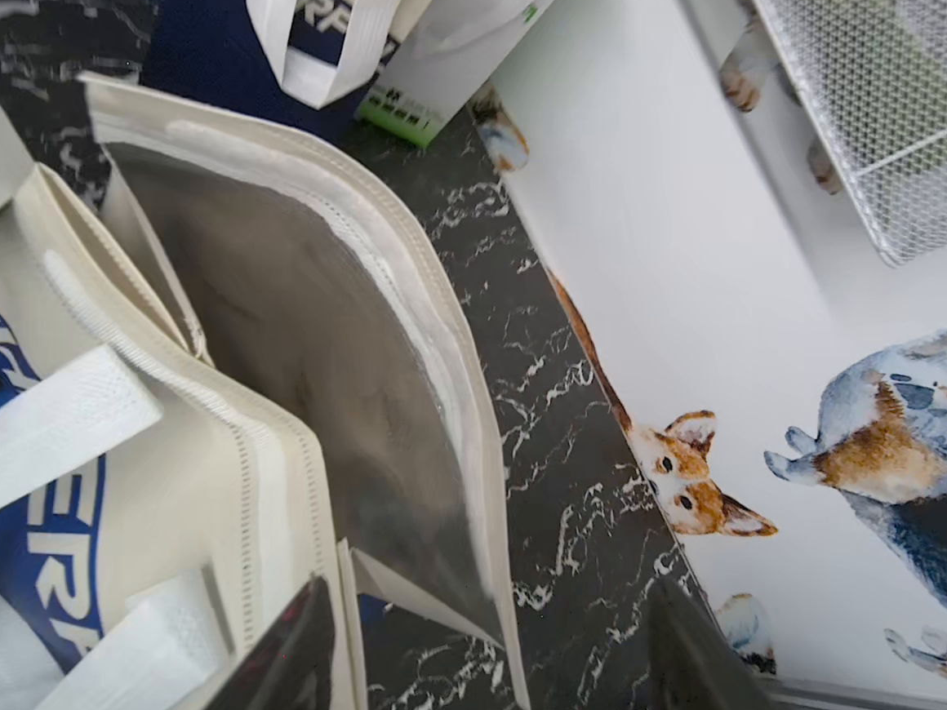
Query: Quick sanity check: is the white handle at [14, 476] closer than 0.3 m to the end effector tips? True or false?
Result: true
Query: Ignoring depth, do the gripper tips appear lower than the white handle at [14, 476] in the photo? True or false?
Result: true
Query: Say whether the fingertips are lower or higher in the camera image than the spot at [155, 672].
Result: higher
